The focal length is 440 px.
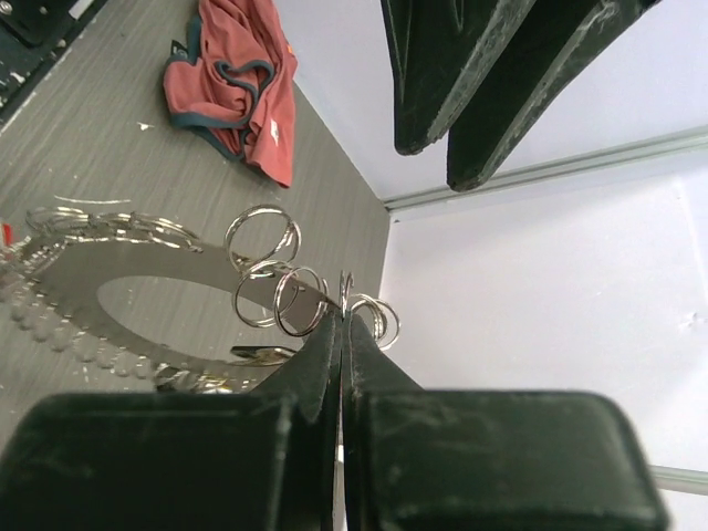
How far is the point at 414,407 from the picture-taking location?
3.4 centimetres

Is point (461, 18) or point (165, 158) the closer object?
point (461, 18)

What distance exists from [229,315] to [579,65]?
0.525m

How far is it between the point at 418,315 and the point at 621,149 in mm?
527

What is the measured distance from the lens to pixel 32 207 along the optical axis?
398 mm

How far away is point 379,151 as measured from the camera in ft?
3.234

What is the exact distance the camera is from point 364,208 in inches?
38.36

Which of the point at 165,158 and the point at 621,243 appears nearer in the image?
the point at 165,158

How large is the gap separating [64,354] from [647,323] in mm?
810

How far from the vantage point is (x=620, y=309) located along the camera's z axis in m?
0.732

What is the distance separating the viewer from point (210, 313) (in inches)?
22.15

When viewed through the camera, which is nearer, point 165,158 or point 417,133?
point 417,133

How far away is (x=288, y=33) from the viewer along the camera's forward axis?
783 millimetres

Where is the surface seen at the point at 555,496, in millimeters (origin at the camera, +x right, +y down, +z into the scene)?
(14, 16, 30)

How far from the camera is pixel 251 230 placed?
64.8 cm

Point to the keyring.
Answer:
[133, 277]

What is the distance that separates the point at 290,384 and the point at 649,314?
80.1cm

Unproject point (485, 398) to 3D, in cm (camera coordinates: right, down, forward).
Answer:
(1.1, 1.0, 3.4)
